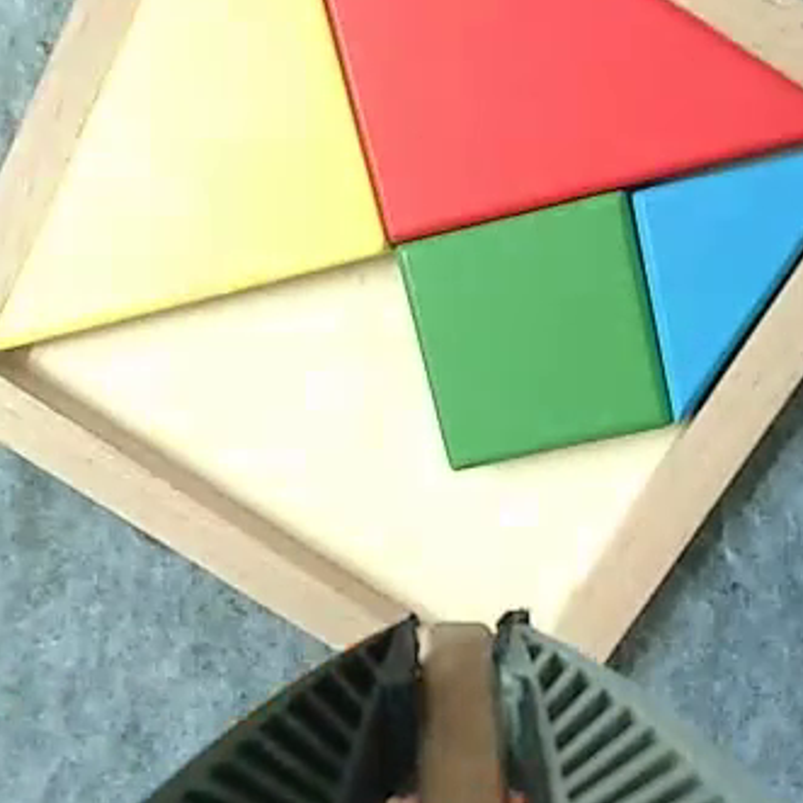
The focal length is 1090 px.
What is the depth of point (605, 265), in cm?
16.0
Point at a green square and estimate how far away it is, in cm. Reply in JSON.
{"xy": [539, 331], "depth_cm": 16.3}
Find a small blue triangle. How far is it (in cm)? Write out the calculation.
Position in the image: (733, 234)
Opposite edges: (646, 189), (780, 285)
Size in the image = sqrt((780 - 646)^2 + (285 - 189)^2) = 165 px
True size ≈ 2.4 cm
Depth = focal length * true size / size in the image = 1090 * 2.4 / 165 = 15.9 cm
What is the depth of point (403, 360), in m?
0.174
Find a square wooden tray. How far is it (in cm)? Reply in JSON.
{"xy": [258, 416], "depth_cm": 17.9}
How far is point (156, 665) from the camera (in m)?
0.196
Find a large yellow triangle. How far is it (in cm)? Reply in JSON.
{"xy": [219, 137], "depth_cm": 16.4}
